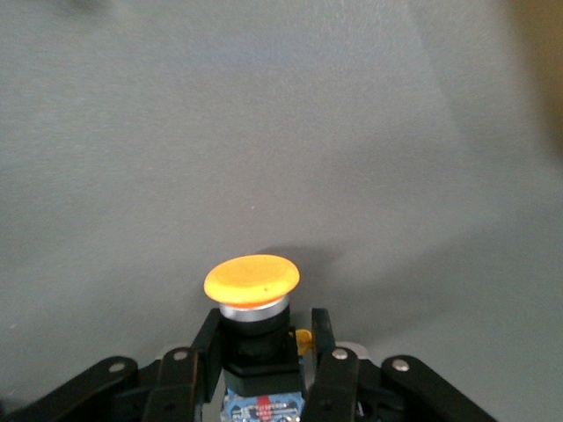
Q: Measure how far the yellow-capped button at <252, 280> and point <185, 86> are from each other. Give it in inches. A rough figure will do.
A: About 4 inches apart.
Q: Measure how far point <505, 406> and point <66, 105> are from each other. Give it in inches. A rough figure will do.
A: About 11 inches apart.
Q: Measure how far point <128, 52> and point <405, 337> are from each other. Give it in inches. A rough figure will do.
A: About 8 inches apart.
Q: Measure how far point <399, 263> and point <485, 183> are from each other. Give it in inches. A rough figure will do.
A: About 2 inches apart.
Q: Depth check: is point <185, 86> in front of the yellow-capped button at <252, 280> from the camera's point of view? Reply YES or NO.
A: NO.
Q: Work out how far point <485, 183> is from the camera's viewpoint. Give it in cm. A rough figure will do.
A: About 17 centimeters from the camera.
